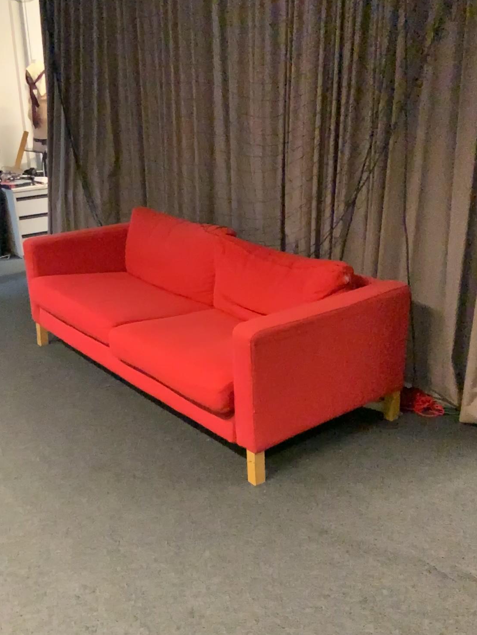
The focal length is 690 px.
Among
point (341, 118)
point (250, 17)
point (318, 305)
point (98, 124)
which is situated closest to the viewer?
point (318, 305)

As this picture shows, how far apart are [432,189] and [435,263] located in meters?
0.33

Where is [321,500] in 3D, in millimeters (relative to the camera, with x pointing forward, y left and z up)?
(2551, -309, -678)

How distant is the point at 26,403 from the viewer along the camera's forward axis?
336 centimetres

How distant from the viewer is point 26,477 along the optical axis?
107 inches

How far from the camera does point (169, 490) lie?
8.64 ft

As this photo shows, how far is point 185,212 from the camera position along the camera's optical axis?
14.6 feet

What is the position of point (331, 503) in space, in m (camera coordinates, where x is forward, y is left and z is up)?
(2.53, -0.34, -0.68)

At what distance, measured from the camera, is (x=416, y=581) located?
2.13 metres

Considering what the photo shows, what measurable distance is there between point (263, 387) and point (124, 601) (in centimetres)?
89

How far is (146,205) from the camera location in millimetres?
4739

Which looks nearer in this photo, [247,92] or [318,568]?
[318,568]

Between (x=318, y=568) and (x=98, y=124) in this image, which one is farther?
(x=98, y=124)

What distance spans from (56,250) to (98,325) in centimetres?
90

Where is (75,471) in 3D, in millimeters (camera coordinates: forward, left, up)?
(2764, 656, -619)

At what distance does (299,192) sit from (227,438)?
144 cm

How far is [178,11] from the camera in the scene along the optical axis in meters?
4.12

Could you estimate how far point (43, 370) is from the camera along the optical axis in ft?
12.3

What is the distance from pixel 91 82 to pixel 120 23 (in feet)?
1.56

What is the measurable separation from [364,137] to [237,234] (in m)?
1.17

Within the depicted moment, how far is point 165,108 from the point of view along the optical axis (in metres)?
4.41

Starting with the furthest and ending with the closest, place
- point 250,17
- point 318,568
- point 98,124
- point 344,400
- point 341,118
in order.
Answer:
point 98,124 → point 250,17 → point 341,118 → point 344,400 → point 318,568

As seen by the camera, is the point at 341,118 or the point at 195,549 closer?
the point at 195,549
